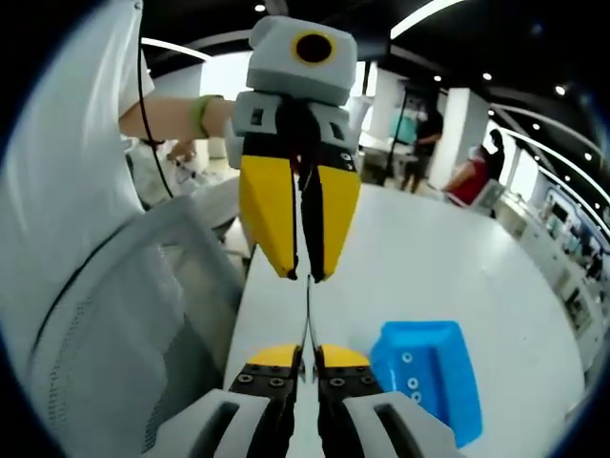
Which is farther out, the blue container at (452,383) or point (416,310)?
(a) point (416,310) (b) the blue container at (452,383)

(a)

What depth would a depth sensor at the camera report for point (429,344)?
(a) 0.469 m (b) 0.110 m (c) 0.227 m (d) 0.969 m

(c)

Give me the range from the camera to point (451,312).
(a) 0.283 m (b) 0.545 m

(a)

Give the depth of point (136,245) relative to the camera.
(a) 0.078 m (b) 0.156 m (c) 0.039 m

(b)

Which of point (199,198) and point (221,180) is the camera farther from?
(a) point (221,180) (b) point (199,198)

(a)

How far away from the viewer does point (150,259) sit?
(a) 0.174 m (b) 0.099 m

(a)

